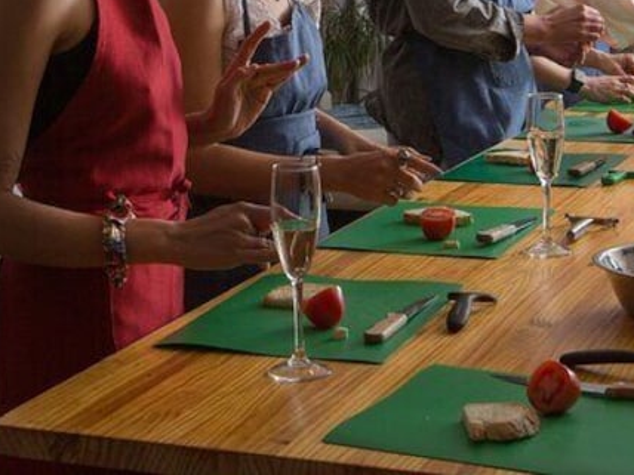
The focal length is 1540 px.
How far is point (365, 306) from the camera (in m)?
1.773
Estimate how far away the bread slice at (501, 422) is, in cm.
140.6
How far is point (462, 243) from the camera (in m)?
2.262
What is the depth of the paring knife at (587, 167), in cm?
276.1
